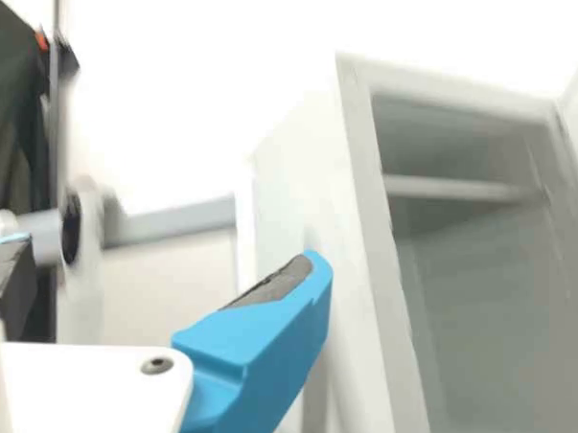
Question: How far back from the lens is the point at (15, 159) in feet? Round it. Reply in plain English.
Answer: The depth of the point at (15, 159) is 4 feet.

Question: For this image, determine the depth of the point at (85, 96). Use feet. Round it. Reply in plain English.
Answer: The distance between the camera and the point at (85, 96) comes out to 4 feet.

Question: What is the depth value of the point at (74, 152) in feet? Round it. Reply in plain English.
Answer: The distance from the camera to the point at (74, 152) is 4 feet.

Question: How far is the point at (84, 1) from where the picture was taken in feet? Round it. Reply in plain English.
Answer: The range from the camera to the point at (84, 1) is 4 feet.

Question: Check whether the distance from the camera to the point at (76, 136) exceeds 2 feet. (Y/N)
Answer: Y

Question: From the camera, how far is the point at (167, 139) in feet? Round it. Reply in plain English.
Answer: From where the picture was taken, the point at (167, 139) is about 3 feet away.

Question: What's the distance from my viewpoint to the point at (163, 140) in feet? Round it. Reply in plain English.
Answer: From where the picture was taken, the point at (163, 140) is about 3 feet away.

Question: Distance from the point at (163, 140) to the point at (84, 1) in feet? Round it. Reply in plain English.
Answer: The point at (84, 1) and the point at (163, 140) sit about 2 feet from each other.

